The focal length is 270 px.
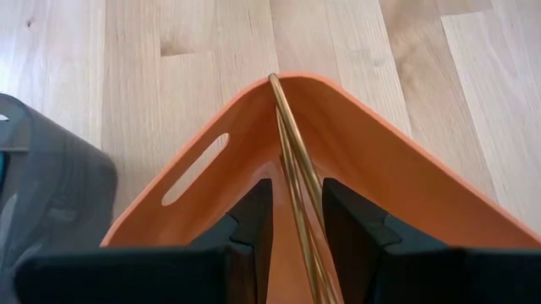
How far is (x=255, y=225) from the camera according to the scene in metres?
0.071

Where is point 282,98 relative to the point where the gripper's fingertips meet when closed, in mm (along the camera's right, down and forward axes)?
(-4, -44, 21)

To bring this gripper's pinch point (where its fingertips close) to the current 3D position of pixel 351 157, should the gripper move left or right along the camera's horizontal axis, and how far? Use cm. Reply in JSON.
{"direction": "right", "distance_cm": 3.7}

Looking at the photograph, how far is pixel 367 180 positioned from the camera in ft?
0.536

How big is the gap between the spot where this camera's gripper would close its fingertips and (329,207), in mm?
18

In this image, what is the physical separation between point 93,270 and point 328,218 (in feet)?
0.243

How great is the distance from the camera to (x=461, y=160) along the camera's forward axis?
0.668ft

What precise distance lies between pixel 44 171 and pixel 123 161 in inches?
3.07

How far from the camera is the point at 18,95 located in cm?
22.4

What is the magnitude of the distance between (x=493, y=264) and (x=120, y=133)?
0.761 ft

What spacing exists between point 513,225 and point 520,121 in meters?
0.140

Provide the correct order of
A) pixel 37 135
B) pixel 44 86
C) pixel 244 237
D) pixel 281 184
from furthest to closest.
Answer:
pixel 44 86, pixel 281 184, pixel 37 135, pixel 244 237

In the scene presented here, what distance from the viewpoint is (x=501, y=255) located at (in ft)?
0.119

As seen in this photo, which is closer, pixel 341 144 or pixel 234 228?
pixel 234 228

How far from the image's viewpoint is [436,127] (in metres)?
0.210

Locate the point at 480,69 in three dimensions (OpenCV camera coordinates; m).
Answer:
(0.171, -0.067, 0.222)

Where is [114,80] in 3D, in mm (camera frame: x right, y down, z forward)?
(-127, -59, 226)

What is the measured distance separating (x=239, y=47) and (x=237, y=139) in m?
0.111

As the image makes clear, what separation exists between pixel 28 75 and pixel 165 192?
7.85 inches

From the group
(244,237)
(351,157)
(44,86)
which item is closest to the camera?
(244,237)

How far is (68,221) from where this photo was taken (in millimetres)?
151

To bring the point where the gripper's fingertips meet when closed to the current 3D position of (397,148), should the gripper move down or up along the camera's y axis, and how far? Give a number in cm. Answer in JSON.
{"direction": "up", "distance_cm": 2.0}

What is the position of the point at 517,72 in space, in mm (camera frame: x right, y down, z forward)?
(200, -64, 220)

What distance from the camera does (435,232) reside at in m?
0.148

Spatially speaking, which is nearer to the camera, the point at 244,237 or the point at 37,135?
the point at 244,237

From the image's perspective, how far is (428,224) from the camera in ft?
0.487

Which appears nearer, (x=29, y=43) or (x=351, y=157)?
(x=351, y=157)
